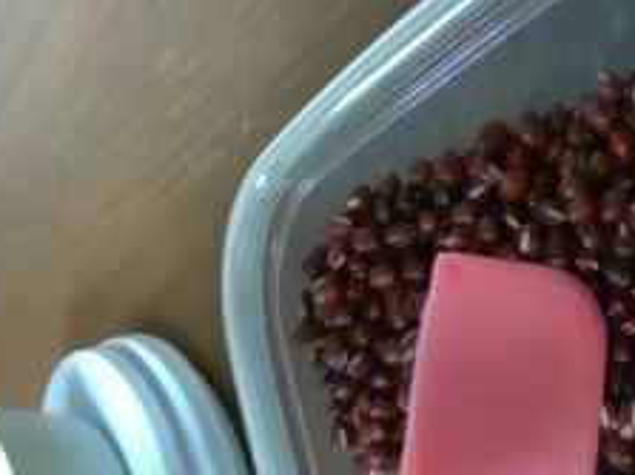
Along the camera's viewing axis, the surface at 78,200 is 19.5 inches out.
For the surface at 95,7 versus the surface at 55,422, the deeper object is the surface at 95,7.
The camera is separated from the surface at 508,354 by 4.3 inches.
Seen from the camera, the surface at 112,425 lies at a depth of 14.8 inches.
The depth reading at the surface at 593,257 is 7.0 inches.
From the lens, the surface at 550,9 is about 6.2 inches away.
